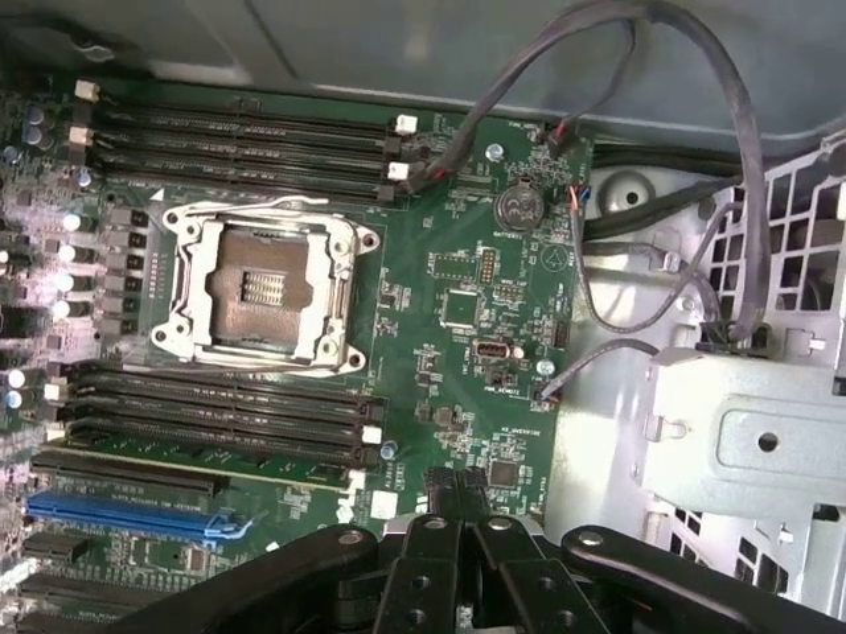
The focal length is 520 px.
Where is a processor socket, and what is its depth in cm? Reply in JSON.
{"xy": [261, 291], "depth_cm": 24.5}
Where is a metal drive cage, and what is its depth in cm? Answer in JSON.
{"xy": [740, 436], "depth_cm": 16.0}
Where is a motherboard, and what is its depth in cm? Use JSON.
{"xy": [463, 264], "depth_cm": 24.2}
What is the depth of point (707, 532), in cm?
22.0
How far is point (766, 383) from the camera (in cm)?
15.9
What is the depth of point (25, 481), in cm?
25.5
